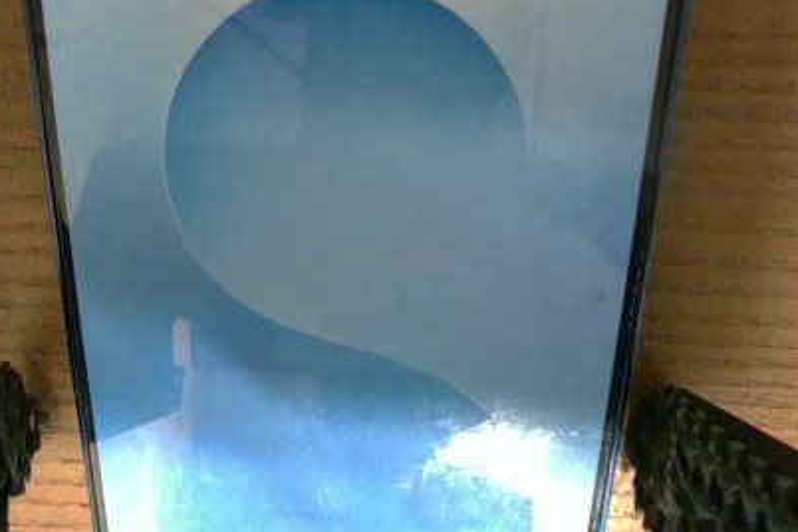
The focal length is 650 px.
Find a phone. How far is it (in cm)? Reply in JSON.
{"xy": [356, 22], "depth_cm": 7.5}
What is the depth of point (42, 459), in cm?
10.5
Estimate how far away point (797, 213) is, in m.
0.087
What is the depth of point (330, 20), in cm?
7.5
